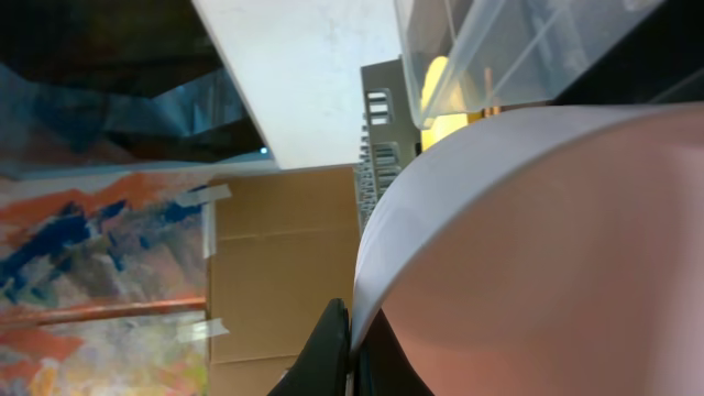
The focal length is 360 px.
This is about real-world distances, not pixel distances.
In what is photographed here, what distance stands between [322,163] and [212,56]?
21.43 inches

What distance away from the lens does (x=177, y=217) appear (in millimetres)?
1192

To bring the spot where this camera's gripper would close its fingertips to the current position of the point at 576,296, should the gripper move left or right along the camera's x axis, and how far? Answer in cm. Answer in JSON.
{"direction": "right", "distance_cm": 8.9}

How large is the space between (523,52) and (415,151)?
0.392 metres

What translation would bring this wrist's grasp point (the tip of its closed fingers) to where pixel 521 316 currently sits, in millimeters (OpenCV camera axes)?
(70, 14, 49)

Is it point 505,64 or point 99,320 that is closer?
point 505,64

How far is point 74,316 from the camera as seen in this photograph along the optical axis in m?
1.115

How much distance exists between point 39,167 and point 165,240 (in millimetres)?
465

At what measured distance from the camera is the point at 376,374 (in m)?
0.062

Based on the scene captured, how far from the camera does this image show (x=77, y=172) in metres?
1.178

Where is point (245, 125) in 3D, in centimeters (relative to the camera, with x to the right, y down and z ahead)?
(-29.5, -20.1, 102.1)

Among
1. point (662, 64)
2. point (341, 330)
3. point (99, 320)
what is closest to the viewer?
point (341, 330)

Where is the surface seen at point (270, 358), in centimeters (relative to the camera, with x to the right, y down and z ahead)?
(-24.1, 49.4, 108.6)

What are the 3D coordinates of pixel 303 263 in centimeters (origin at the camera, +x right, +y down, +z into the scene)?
(-14.8, 21.7, 115.8)

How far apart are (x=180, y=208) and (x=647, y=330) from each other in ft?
4.158

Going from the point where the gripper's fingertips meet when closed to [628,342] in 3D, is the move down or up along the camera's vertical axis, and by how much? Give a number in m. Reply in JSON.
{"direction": "down", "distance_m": 0.019}

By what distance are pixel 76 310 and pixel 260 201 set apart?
2.177 ft

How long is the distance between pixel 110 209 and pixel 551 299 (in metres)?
1.374

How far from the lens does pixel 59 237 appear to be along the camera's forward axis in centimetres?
116.9

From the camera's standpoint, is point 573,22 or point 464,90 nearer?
point 573,22

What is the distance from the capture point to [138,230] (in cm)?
117.8

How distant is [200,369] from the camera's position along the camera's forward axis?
108.0cm

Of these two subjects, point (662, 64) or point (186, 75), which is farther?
point (186, 75)

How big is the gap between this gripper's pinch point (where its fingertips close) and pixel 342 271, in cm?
107.6

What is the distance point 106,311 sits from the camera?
1.118m

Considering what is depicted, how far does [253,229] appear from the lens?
46.78 inches

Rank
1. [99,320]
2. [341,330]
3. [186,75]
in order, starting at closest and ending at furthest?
[341,330] < [186,75] < [99,320]
